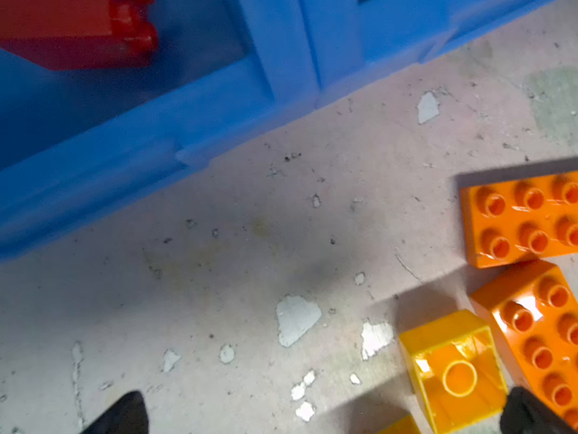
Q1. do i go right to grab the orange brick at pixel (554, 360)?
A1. yes

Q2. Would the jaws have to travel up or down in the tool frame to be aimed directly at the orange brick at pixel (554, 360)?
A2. down

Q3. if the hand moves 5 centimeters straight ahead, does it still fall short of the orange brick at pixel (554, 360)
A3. no

